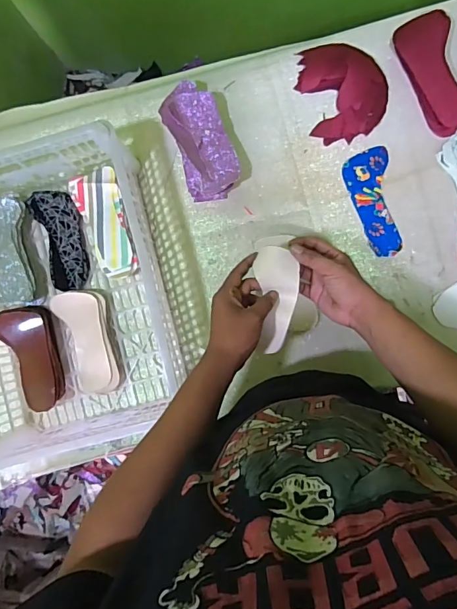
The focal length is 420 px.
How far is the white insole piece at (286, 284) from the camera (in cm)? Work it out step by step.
Opposite edges: (275, 245), (275, 353)
Actual size ≈ 14.8 cm
Size in the image = 353 − 245 = 108 px
Distance = focal length × actual size ÷ size in the image = 420 × 14.8 ÷ 108 = 57.6 cm
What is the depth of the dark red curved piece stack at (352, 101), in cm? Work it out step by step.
Opposite edges: (329, 43), (329, 145)
Actual size ≈ 17.1 cm
Size in the image = 145 − 43 = 102 px
Distance = focal length × actual size ÷ size in the image = 420 × 17.1 ÷ 102 = 70.4 cm
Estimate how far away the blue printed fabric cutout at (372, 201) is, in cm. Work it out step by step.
Opposite edges: (363, 151), (380, 257)
Actual size ≈ 17.9 cm
Size in the image = √((380 − 363)² + (257 − 151)²) = 107 px
Distance = focal length × actual size ÷ size in the image = 420 × 17.9 ÷ 107 = 70.3 cm
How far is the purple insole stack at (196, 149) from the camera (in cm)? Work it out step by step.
Opposite edges: (178, 85), (223, 199)
Actual size ≈ 20.5 cm
Size in the image = √((223 − 178)² + (199 − 85)²) = 123 px
Distance = focal length × actual size ÷ size in the image = 420 × 20.5 ÷ 123 = 70.0 cm
